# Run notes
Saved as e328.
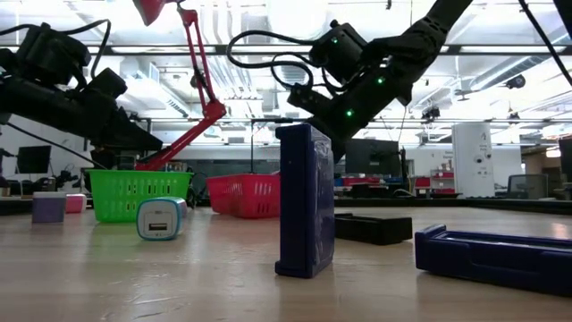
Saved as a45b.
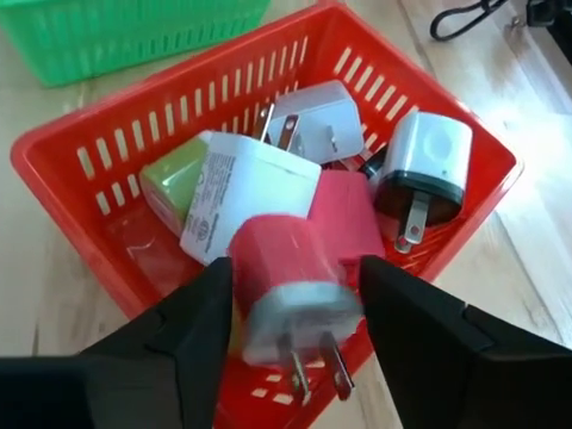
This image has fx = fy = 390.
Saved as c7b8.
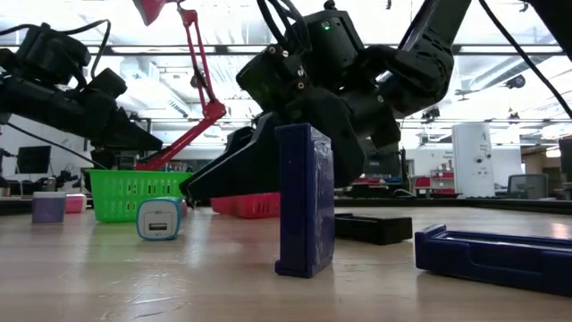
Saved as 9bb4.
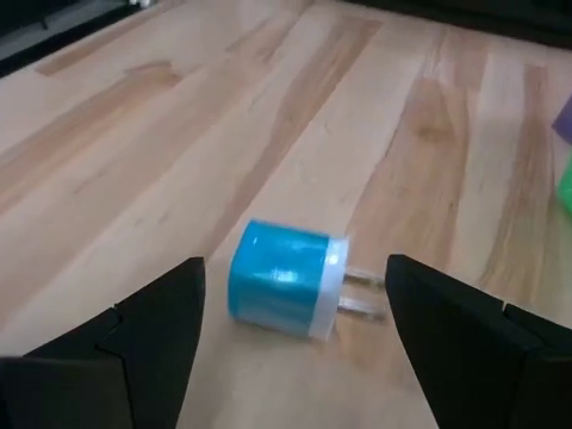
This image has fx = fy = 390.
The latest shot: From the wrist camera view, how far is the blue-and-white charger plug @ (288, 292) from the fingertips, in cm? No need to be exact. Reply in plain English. Distance from the fingertips to the blue-and-white charger plug @ (288, 292): 1 cm.
